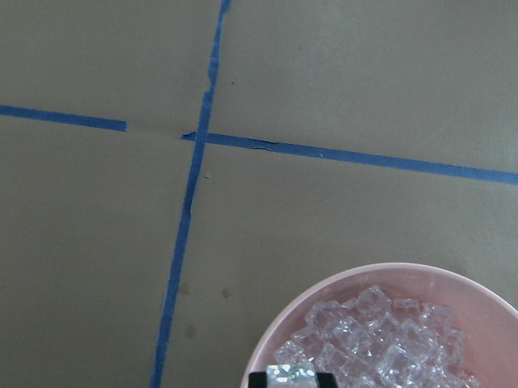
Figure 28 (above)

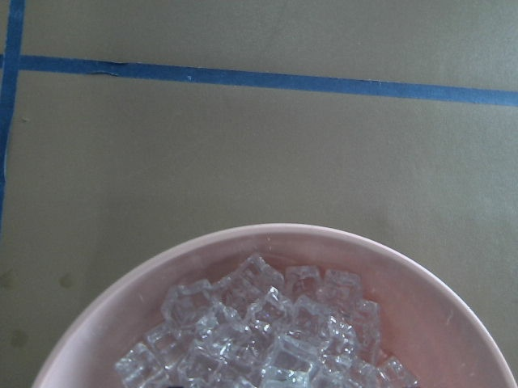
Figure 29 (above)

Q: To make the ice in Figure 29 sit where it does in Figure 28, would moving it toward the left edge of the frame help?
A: no
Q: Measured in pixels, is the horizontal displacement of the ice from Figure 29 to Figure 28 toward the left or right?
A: right
